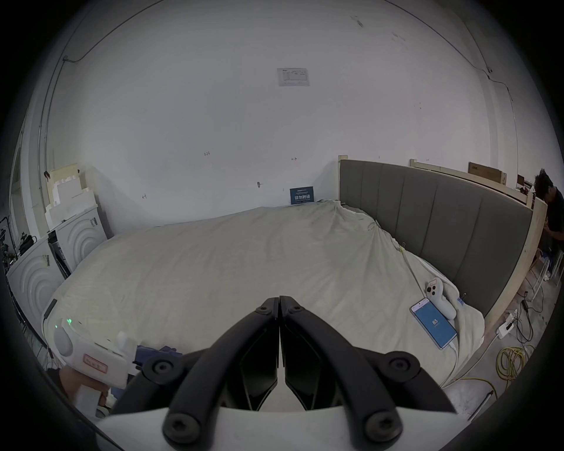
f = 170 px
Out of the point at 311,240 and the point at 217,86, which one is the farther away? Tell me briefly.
Probably the point at 217,86.
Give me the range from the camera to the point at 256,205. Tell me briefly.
I'd say 48.2 inches.
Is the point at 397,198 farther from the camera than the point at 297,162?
No
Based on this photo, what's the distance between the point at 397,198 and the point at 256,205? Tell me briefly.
~36.8 inches
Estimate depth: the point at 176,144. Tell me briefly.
Estimated at 38.0 inches.
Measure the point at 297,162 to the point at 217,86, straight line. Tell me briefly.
Somewhere around 32.3 inches.
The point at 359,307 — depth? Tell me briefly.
Depth: 14.4 inches.
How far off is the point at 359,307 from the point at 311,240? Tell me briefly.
I get 13.9 inches.
